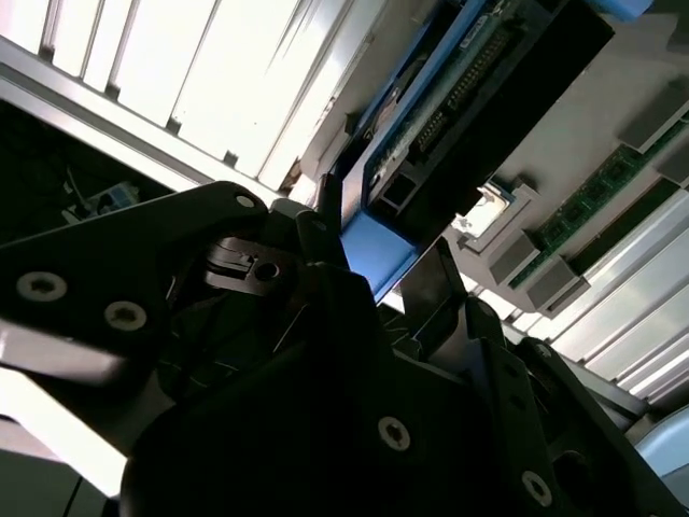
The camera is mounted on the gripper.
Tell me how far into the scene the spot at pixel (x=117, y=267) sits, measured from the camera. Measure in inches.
approx. 2.9 inches
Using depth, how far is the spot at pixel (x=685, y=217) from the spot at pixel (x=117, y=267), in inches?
approx. 13.4 inches
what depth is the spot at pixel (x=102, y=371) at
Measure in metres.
approx. 0.062 metres
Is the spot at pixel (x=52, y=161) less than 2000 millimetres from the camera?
yep
